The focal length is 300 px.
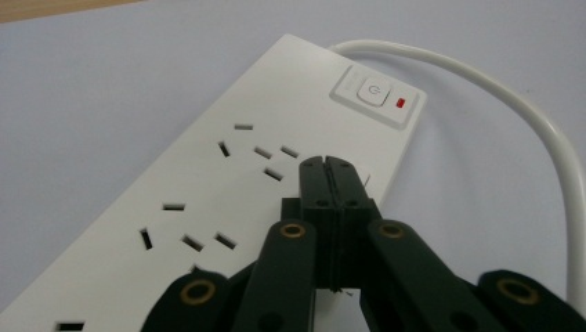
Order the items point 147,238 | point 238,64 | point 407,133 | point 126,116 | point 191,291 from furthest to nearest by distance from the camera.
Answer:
point 238,64 > point 126,116 > point 407,133 > point 147,238 > point 191,291

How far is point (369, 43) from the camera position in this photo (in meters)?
0.19

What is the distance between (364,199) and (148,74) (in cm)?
15.6

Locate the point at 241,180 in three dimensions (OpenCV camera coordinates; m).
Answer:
(-0.020, 0.006, 0.117)

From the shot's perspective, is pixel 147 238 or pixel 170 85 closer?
pixel 147 238

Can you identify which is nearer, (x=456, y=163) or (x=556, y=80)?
(x=456, y=163)

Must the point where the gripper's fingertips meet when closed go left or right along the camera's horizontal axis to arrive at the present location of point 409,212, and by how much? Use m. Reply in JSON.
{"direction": "right", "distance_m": 0.046}

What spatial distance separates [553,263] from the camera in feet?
0.44

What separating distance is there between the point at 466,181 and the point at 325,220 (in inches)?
4.40

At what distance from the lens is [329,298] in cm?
10.9

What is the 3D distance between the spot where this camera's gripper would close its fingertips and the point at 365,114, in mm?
48

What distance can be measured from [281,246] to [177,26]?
191 mm

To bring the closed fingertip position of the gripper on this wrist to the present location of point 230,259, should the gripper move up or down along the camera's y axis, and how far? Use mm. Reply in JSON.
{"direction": "down", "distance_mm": 24}

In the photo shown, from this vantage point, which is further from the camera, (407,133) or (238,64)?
(238,64)

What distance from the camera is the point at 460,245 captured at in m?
0.14

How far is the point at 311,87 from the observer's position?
14.6 cm

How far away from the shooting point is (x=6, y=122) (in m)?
0.15

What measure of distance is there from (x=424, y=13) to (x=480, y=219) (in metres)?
0.17

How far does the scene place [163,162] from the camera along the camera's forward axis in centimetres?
11.8

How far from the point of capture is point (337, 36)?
21.0cm

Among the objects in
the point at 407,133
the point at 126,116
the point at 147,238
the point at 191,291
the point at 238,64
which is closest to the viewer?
the point at 191,291

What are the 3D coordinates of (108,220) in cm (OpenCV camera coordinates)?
(-6.5, 1.9, 10.4)

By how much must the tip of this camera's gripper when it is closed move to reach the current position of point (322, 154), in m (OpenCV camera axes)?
(0.003, -0.012, 0.013)

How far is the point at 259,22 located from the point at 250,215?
157 mm

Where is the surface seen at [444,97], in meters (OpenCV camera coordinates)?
(0.094, -0.043, 0.186)

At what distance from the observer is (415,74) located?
0.643 feet

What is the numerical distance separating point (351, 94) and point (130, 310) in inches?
4.79
